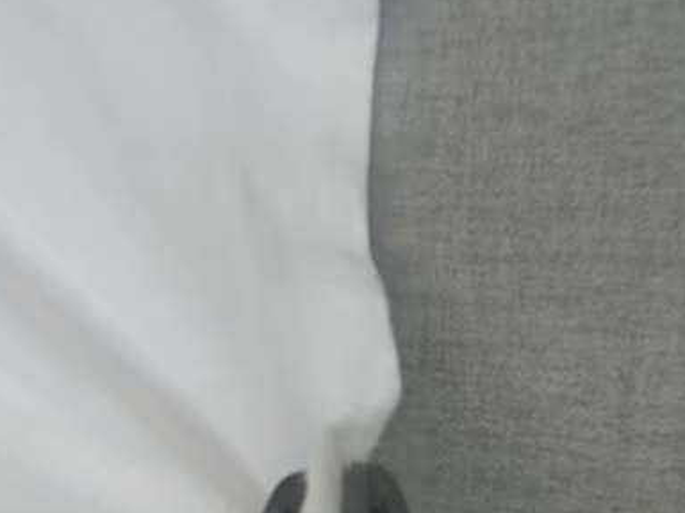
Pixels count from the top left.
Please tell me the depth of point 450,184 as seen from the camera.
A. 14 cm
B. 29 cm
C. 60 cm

A

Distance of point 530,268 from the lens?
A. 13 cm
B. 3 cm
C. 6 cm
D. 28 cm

A

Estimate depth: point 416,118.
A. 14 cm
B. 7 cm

A

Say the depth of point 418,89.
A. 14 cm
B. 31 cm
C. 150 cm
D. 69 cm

A

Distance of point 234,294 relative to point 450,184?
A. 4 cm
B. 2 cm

A

